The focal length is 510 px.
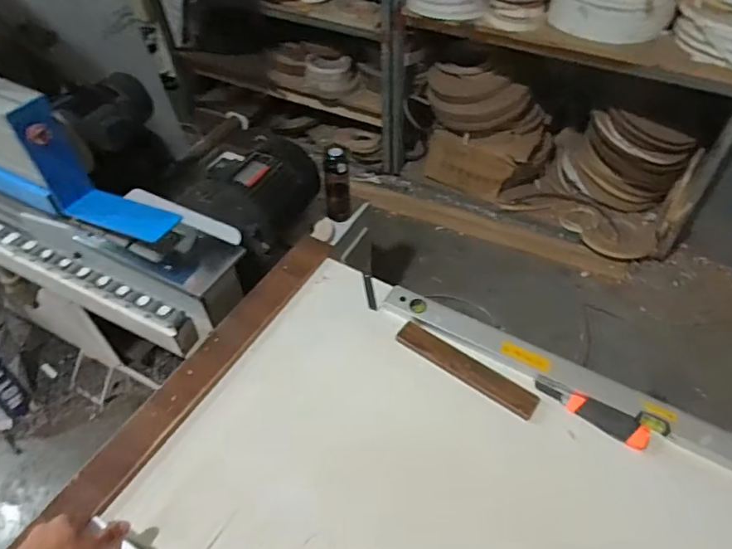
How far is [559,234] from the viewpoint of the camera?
216.5 centimetres

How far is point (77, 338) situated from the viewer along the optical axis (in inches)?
69.13

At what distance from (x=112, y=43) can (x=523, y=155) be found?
1517 mm

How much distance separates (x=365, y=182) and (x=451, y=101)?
1.808 ft

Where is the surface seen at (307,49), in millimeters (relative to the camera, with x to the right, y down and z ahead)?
(-250, -984, 2256)

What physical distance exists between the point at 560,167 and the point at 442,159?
51.9 centimetres

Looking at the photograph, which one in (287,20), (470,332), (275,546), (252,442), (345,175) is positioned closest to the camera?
(275,546)

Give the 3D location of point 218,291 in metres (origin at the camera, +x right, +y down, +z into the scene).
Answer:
(-0.286, 0.033, 1.014)

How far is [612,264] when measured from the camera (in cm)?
205.5

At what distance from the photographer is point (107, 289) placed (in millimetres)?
949

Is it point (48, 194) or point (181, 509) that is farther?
point (48, 194)

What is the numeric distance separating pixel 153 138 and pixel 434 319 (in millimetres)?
788

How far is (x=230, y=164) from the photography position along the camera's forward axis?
1.324m

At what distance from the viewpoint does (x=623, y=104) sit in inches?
76.82

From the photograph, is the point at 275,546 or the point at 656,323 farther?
the point at 656,323

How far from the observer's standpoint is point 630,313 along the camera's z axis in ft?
6.139

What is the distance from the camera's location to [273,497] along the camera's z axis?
2.487 ft

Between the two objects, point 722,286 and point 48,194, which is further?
point 722,286

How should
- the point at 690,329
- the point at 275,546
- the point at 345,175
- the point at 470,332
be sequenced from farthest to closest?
the point at 690,329, the point at 345,175, the point at 470,332, the point at 275,546

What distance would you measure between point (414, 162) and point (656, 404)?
1.723 metres

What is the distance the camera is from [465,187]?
2222 mm

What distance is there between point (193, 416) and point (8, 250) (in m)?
0.519

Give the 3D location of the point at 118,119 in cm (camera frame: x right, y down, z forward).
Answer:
(-51.6, -32.3, 109.5)
